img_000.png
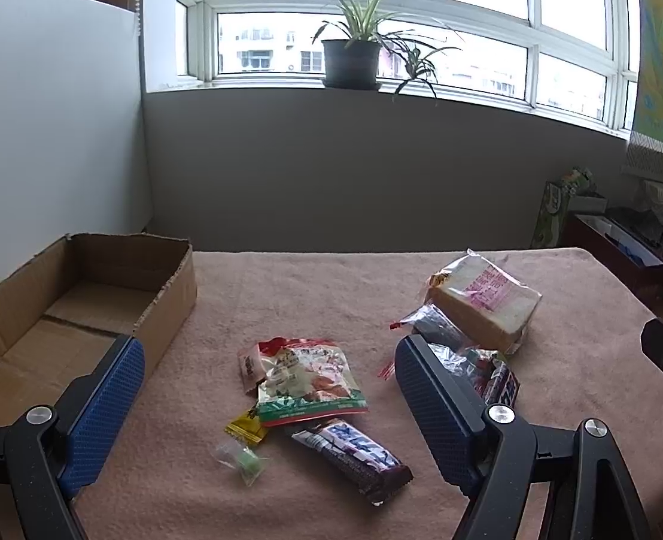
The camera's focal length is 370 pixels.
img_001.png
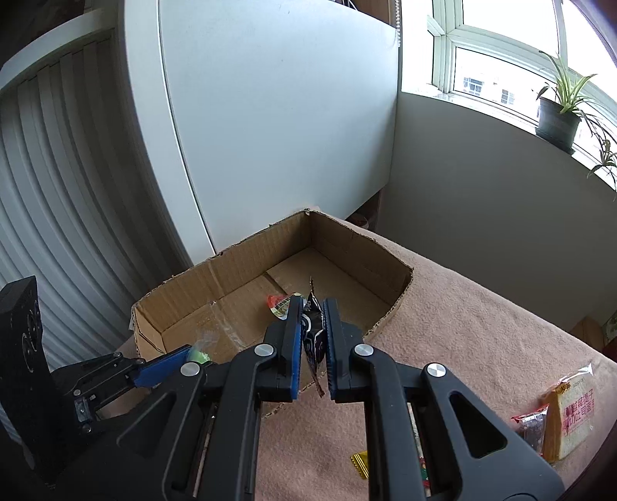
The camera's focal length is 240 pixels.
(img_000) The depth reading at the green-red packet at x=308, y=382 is 26.9 cm.
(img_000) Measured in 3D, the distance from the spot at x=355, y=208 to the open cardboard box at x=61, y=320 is 73.5 cm.
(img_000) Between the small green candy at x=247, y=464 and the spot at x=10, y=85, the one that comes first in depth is the small green candy at x=247, y=464.
